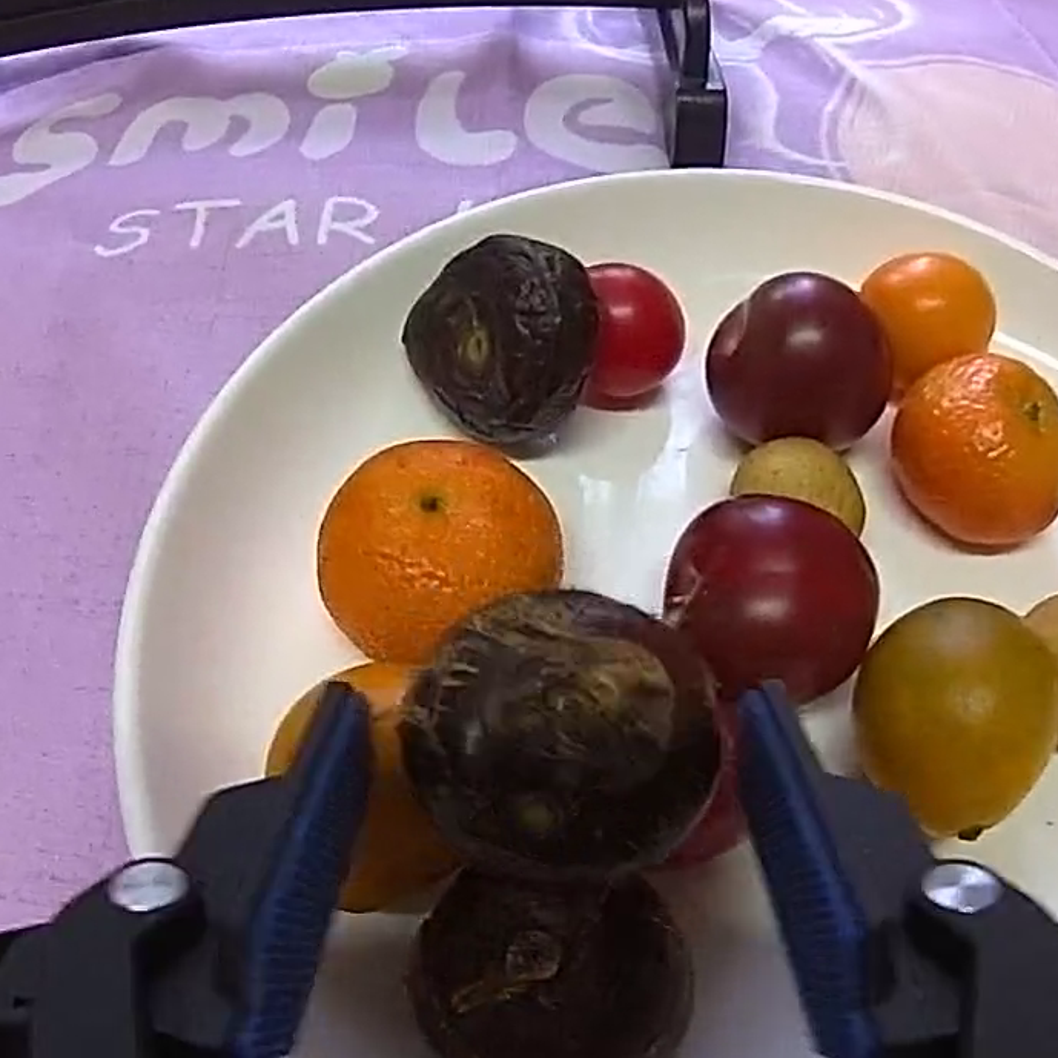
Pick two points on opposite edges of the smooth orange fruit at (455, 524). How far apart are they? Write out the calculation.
True span ~ 4.3 cm
Edges: (325, 600), (532, 481)
Span in pixels = sqrt((532 - 325)**2 + (600 - 481)**2) = 239 px
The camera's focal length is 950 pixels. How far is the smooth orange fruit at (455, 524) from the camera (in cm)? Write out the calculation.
Depth = focal length * true span / span in pixels = 950 * 4.3 / 239 = 17.1 cm
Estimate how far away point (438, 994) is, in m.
0.12
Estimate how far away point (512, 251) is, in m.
0.20
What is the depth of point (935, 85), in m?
0.32
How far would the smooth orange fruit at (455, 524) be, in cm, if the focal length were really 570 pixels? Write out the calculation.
Depth = focal length * true span / span in pixels = 570 * 4.3 / 239 = 10.3 cm
